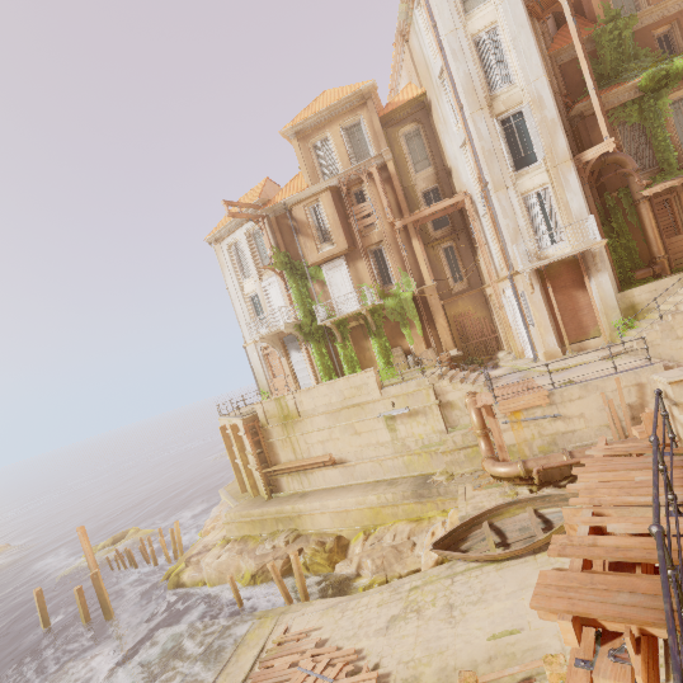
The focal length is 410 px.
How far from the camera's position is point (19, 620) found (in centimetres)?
2702

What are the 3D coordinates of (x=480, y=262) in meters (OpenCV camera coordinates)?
(8.39, -4.73, 25.11)

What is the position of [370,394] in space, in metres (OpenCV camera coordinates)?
(1.45, 2.76, 20.83)

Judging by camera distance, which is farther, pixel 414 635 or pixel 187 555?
pixel 187 555

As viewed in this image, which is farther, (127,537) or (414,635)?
(127,537)

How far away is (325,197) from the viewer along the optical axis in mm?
25910

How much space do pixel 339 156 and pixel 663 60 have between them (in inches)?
659

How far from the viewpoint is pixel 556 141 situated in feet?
62.0

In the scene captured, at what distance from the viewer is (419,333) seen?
24.7 meters

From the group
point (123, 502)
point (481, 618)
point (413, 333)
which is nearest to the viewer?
point (481, 618)

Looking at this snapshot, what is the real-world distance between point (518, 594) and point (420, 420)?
916cm

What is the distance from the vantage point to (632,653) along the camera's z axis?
3.38 m

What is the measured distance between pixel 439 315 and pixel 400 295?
265 cm

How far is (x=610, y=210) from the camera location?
2018cm

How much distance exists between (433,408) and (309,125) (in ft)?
62.8

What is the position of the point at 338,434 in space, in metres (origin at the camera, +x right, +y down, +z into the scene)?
(-0.19, 5.11, 21.80)

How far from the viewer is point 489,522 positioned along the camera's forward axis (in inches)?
558

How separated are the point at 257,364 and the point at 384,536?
16.3m

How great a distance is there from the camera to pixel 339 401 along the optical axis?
21660 millimetres

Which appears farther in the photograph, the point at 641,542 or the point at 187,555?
the point at 187,555

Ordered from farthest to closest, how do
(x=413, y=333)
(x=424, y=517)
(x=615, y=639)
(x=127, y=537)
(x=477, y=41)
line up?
(x=127, y=537), (x=413, y=333), (x=477, y=41), (x=424, y=517), (x=615, y=639)

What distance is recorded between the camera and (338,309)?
2654 centimetres

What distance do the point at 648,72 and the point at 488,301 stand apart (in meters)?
12.3
